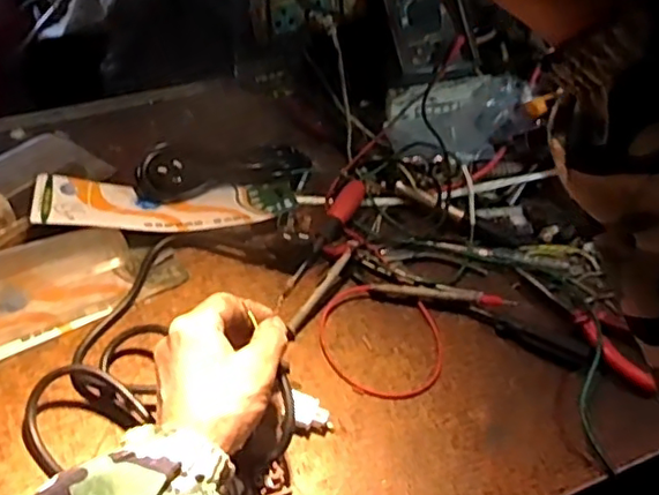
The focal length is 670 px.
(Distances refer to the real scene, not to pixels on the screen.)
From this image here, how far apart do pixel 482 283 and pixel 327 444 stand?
22.4 centimetres

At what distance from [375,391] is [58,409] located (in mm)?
241

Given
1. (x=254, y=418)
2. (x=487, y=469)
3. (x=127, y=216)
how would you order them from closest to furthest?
(x=254, y=418)
(x=487, y=469)
(x=127, y=216)

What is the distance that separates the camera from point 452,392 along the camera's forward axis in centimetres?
53.8

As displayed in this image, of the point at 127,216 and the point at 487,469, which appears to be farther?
the point at 127,216

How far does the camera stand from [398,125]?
0.786 metres

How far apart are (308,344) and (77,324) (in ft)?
0.640

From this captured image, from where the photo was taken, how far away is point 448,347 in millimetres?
569

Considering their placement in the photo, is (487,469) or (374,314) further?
(374,314)

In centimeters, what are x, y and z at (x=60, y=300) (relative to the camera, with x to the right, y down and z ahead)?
(-23.1, 4.5, 56.8)

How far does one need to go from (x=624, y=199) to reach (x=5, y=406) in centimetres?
45.2

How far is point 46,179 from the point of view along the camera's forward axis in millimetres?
637

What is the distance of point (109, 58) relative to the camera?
1.772 m

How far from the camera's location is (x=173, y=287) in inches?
23.39

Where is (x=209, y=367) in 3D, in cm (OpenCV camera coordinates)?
(-7.6, 7.6, 42.6)

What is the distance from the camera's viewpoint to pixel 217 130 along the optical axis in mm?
787

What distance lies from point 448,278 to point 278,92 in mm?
360

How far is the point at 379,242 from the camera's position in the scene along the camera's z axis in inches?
25.72

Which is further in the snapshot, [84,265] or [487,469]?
[84,265]

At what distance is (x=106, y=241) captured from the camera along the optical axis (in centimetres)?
59.1

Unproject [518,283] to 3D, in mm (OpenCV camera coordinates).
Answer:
(173, 32, 623)

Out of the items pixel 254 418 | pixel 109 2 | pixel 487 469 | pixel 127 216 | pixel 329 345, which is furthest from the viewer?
pixel 109 2

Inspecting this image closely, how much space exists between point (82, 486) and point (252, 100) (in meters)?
0.549
